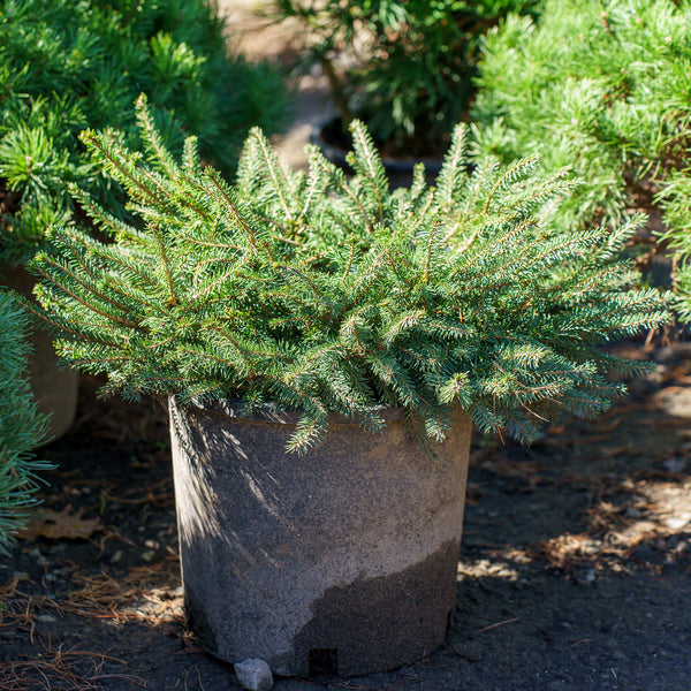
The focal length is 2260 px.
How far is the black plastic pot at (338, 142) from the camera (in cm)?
296.5
